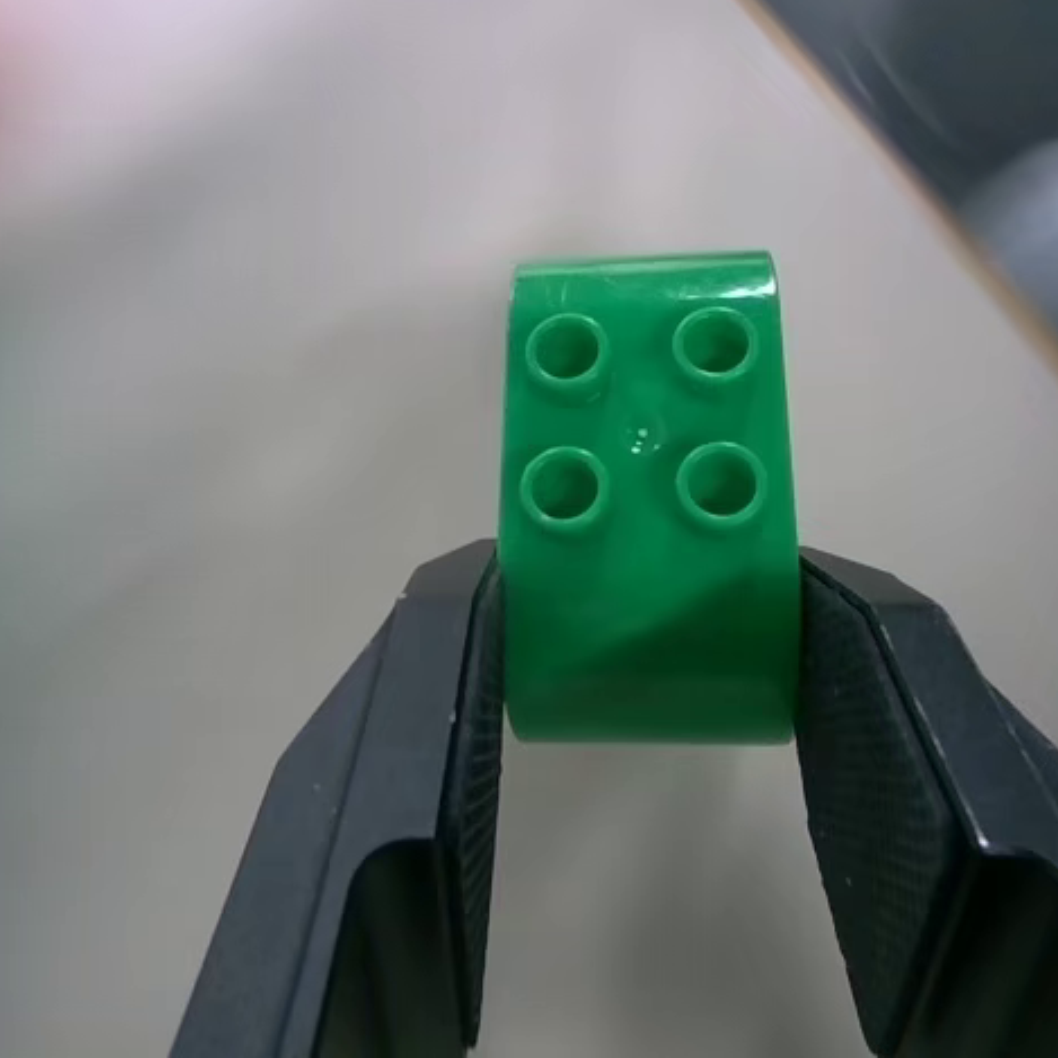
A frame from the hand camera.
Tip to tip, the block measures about 5 centimeters.
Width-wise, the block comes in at 3 centimeters.
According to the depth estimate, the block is 9 centimeters from the camera.
